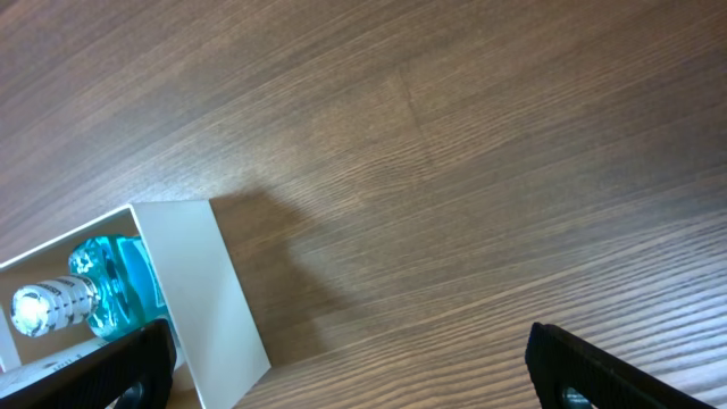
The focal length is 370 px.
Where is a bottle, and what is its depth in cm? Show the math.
Position in the image: (107, 294)
Edges: (72, 252), (95, 335)
Size in the image = √((95 - 72)² + (335 - 252)²) = 86 px
Actual size ≈ 6.0 cm
Depth = focal length · actual size / size in the image = 370 · 6.0 / 86 = 25.8 cm
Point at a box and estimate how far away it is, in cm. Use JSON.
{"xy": [223, 362], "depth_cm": 31.0}
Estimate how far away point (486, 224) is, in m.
0.326
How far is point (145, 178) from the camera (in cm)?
39.9
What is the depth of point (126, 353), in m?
0.074
